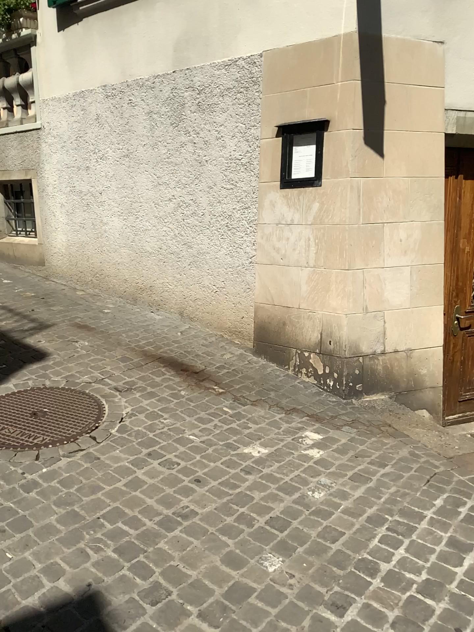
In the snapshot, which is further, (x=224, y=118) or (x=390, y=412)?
(x=224, y=118)

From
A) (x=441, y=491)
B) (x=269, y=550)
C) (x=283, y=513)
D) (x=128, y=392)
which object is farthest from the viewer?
(x=128, y=392)

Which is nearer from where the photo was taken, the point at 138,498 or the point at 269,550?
the point at 269,550

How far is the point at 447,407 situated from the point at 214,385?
1862 millimetres

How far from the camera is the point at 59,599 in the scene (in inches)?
68.8

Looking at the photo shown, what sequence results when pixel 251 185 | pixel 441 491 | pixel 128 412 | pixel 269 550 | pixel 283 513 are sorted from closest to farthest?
pixel 269 550 < pixel 283 513 < pixel 441 491 < pixel 128 412 < pixel 251 185

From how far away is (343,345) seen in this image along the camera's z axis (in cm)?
368

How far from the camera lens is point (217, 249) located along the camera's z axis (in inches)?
171

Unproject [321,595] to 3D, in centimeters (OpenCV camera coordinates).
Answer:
(28, 96, 181)

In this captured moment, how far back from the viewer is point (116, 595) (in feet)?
5.83

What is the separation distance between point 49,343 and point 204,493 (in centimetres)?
224

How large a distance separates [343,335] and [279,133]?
58.9 inches

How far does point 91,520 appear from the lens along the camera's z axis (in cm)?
214

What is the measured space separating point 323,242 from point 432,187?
0.87 meters

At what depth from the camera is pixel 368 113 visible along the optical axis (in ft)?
11.2

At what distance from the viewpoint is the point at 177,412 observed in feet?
10.3

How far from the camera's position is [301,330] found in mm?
3828

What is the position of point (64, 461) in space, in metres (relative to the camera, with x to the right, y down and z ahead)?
(-0.84, 0.72, 2.56)

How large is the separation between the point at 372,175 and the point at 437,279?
0.92m

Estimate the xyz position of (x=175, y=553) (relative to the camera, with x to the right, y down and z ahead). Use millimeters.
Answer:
(-236, 899, 1983)

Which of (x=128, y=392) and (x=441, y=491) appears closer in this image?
(x=441, y=491)

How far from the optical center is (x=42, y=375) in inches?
137

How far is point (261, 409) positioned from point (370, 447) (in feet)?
2.35
